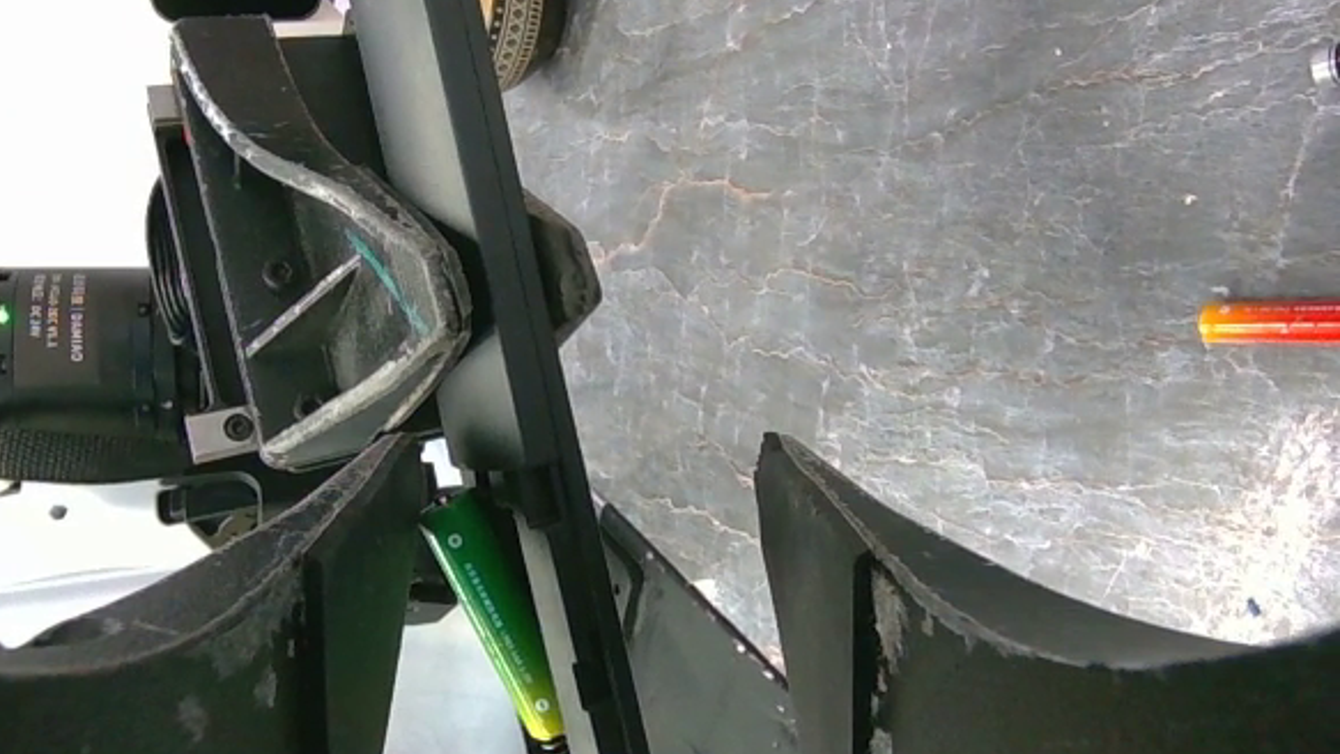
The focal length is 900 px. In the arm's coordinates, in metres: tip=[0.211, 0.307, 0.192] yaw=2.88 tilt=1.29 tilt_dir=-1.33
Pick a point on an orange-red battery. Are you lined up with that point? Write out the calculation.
Orange-red battery: at (1306, 320)
Where the gripper would land if lowered vertically: (586, 453)
Offset right in the image ≈ 0.039 m
Offset up in the image ≈ 0.030 m
Image right, in the arm's axes = (cos(yaw), sin(yaw)) = (cos(2.88), sin(2.88)) = (-0.966, 0.259)
Image up, in the arm's axes = (-sin(yaw), cos(yaw)) = (-0.259, -0.966)
Move = offset right × image right + offset up × image up = 0.039 × (-0.966, 0.259) + 0.030 × (-0.259, -0.966) = (-0.045, -0.019) m
Goal = tip + move = (0.211, 0.307) + (-0.045, -0.019) = (0.166, 0.288) m
Distance to move = √((-0.045)² + (-0.019)²) = 0.049 m
Lined up (within 0.02 m)? 0.049 ≥ 0.02, so no
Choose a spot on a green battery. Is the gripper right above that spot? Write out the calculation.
Green battery: at (458, 532)
Where the gripper would land if lowered vertically: (586, 453)
Offset right in the image ≈ -0.009 m
Offset up in the image ≈ -0.012 m
Image right, in the arm's axes = (cos(yaw), sin(yaw)) = (cos(2.88), sin(2.88)) = (-0.966, 0.259)
Image up, in the arm's axes = (-sin(yaw), cos(yaw)) = (-0.259, -0.966)
Move = offset right × image right + offset up × image up = -0.009 × (-0.966, 0.259) + (-0.012) × (-0.259, -0.966) = (0.012, 0.009) m
Goal = tip + move = (0.211, 0.307) + (0.012, 0.009) = (0.223, 0.316) m
Distance to move = √(0.012² + 0.009²) = 0.015 m
Lined up (within 0.02 m)? 0.015 < 0.02, so yes
